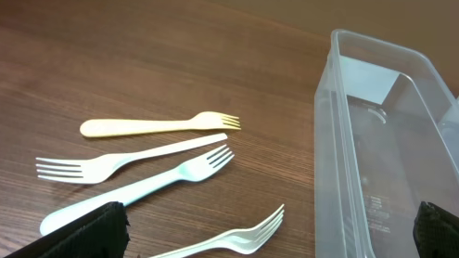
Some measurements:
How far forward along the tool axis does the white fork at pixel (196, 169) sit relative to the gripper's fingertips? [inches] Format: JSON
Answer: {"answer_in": 6.3}
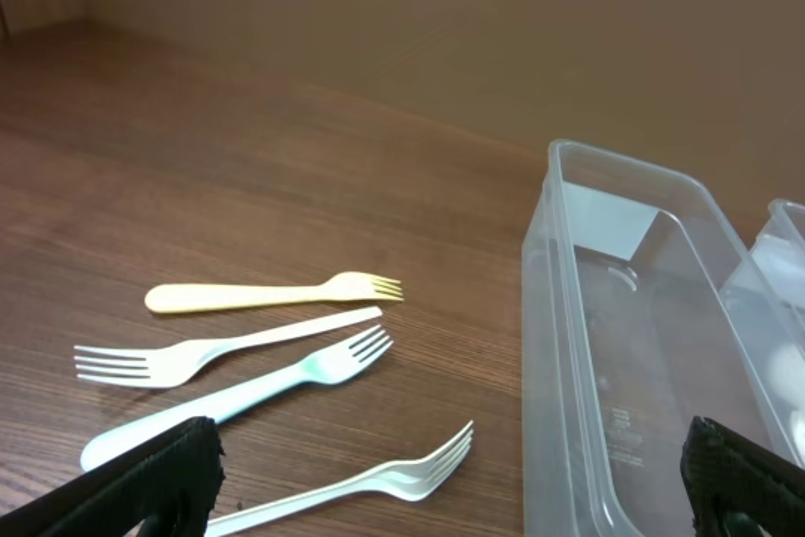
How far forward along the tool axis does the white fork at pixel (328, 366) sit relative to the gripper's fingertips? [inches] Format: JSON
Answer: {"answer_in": 6.3}
